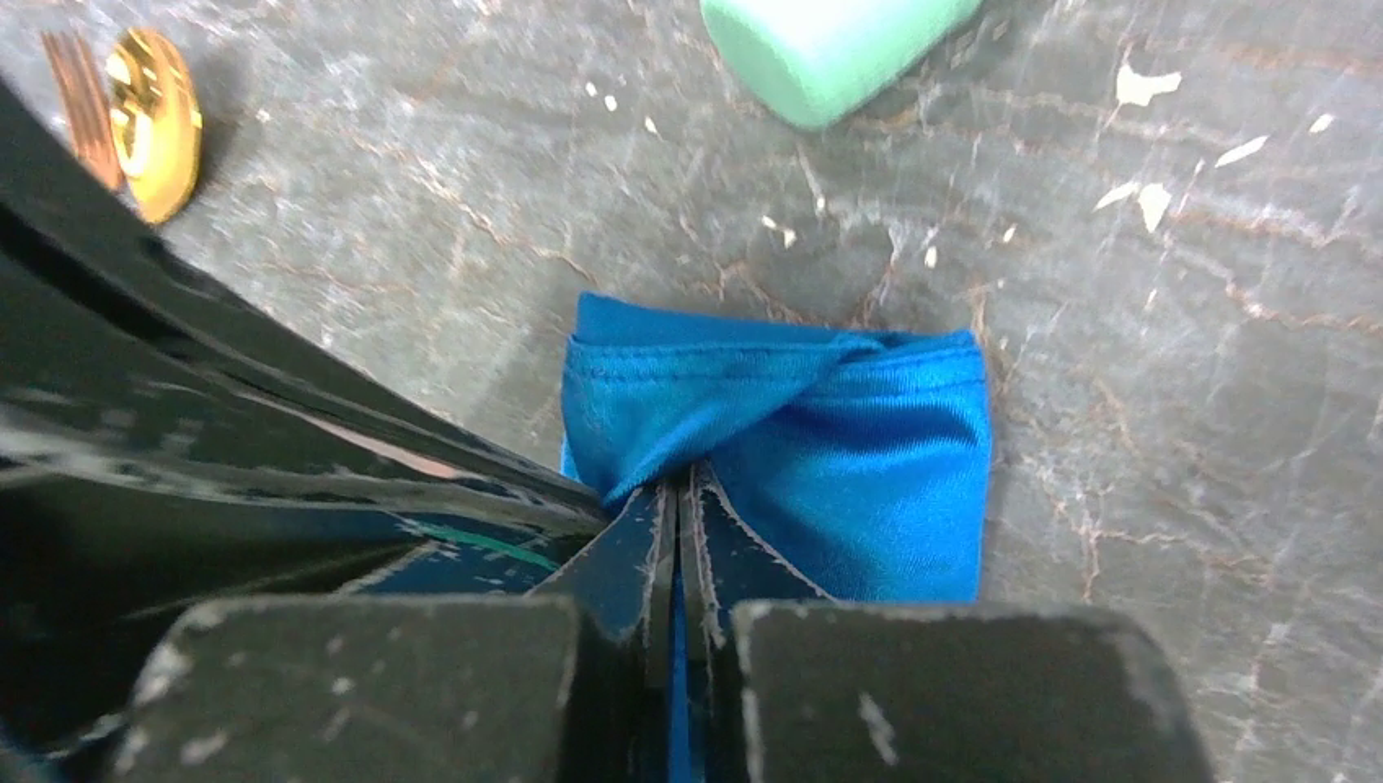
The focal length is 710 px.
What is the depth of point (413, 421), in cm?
10.3
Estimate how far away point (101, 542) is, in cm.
7.9
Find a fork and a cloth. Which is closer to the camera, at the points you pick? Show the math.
Fork: at (69, 56), depth ~ 24.3 cm
Cloth: at (832, 420), depth ~ 13.4 cm
Depths: 13.4 < 24.3
Closer: cloth
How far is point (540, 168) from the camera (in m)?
0.18
